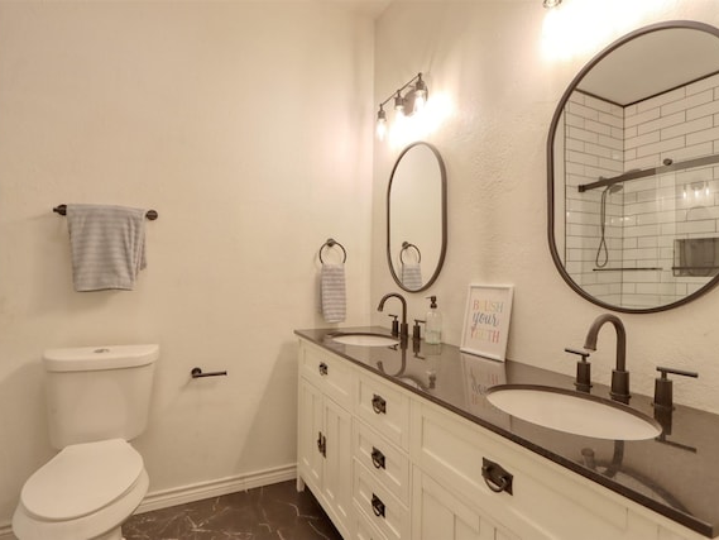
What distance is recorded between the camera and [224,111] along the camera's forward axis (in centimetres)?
209

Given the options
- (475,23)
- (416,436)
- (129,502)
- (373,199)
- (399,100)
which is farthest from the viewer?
(373,199)

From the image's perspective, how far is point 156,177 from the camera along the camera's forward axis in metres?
1.94

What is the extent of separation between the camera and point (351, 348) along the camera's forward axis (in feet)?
5.39

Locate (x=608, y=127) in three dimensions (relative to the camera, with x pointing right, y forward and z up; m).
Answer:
(0.73, 1.15, 0.42)

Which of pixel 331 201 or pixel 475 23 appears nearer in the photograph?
pixel 475 23

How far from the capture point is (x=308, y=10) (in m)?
2.27

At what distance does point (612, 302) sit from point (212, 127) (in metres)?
1.94

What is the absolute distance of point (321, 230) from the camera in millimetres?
2302

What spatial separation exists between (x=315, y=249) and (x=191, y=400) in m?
1.01

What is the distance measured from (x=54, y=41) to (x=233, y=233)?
43.4 inches

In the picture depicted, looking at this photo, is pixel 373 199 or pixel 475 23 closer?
pixel 475 23

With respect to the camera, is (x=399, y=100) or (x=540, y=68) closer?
(x=540, y=68)

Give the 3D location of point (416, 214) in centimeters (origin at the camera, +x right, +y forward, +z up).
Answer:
(29, 200, 28)

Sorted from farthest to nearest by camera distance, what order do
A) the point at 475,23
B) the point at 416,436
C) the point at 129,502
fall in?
the point at 475,23
the point at 129,502
the point at 416,436

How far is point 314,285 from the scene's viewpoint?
228 centimetres

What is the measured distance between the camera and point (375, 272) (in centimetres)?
238

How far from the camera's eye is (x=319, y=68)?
2.30m

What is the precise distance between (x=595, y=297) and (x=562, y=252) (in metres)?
0.18

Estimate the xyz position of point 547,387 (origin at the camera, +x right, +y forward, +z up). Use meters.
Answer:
(0.52, 1.09, -0.33)

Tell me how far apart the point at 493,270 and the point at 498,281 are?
2.0 inches

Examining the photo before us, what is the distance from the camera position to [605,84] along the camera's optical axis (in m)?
1.15

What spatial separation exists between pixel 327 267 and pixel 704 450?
1.77 metres
